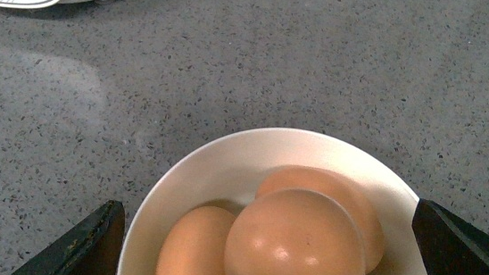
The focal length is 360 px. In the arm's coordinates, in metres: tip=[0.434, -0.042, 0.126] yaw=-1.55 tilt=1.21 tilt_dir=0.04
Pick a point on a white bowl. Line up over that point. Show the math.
White bowl: at (222, 173)
Where the gripper would land: (262, 210)
Error right in the picture ≈ -0.015 m
Error up in the picture ≈ 0.038 m
Picture right, in the arm's axes = (cos(yaw), sin(yaw)) = (cos(-1.55), sin(-1.55)) = (0.021, -1.000)
Picture up, in the arm's axes = (-sin(yaw), cos(yaw)) = (1.000, 0.021)
Move = error right × picture right + error up × picture up = -0.015 × (0.021, -1.000) + 0.038 × (1.000, 0.021) = (0.038, 0.016) m
Goal = tip + move = (0.434, -0.042) + (0.038, 0.016) = (0.472, -0.026) m
Length of the move = √(0.038² + 0.016²) = 0.041 m
Lined up already (within 0.02 m)? 0.041 ≥ 0.02, so no
